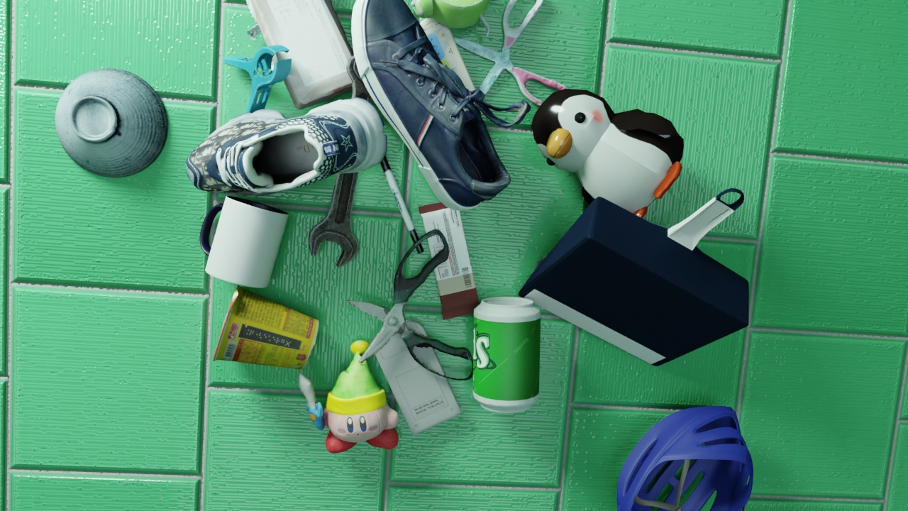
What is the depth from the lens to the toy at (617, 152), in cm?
83.4
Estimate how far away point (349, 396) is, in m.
0.81
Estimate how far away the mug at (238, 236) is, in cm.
82.5
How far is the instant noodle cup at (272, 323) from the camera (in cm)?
83.2
